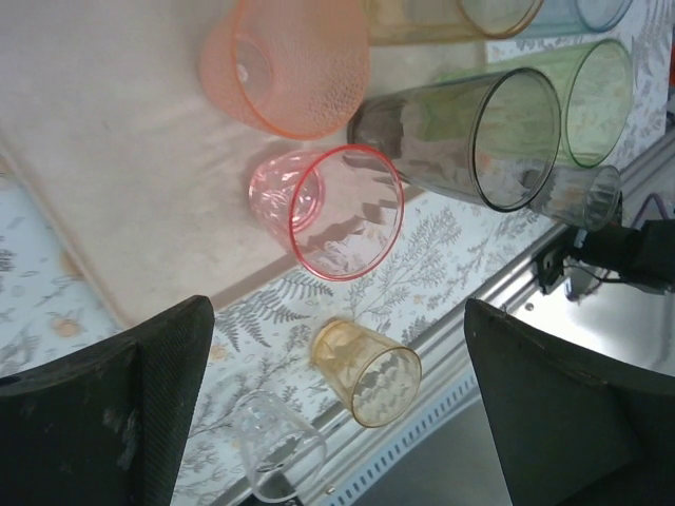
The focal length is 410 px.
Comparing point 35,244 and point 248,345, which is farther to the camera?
point 248,345

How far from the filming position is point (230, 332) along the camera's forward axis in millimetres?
334

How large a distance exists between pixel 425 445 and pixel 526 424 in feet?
1.574

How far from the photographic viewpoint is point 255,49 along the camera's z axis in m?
0.280

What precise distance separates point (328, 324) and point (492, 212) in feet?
0.764

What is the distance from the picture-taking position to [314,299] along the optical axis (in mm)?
370

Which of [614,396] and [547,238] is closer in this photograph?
[614,396]

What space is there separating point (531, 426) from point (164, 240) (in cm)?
25.3

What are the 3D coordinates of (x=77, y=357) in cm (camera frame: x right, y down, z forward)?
(-5.5, 2.2, 8.8)

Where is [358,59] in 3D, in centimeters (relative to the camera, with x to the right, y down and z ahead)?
(1.3, -10.3, 21.8)

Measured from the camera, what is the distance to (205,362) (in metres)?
0.141

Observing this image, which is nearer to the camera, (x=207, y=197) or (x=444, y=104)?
(x=444, y=104)

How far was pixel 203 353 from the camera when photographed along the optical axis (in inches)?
5.38

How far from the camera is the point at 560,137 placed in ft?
0.849

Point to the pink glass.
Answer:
(328,211)

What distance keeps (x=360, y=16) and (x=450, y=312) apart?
35.4cm

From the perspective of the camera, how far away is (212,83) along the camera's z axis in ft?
0.804

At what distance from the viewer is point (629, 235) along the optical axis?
1.729 feet
